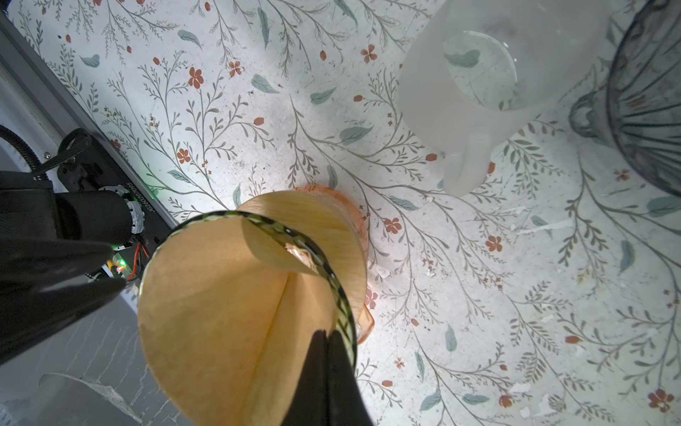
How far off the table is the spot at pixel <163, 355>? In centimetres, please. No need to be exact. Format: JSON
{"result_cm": 15}
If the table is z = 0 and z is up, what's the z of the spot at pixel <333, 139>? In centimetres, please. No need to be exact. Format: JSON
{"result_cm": 0}
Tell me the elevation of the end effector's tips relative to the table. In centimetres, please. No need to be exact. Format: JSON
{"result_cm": 15}
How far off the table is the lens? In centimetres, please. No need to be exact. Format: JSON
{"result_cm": 23}
